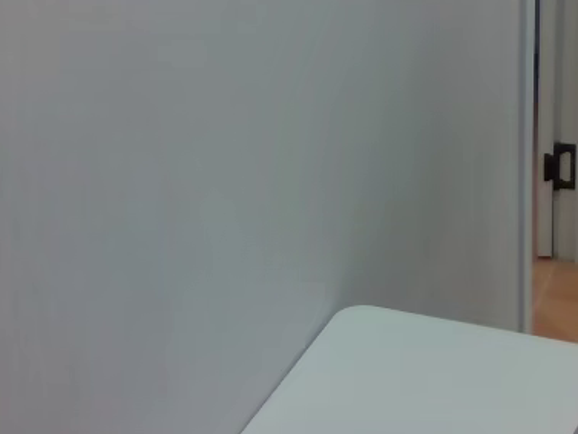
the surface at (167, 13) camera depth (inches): 22.0
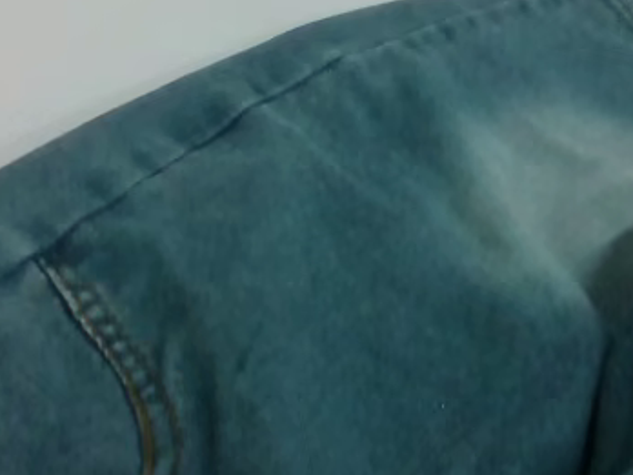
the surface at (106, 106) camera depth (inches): 14.3
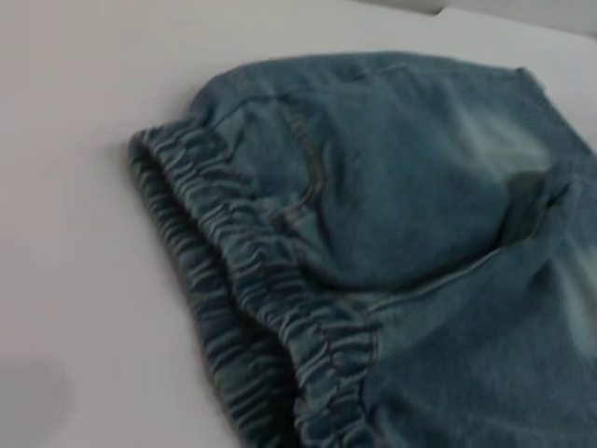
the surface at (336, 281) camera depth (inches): 11.2
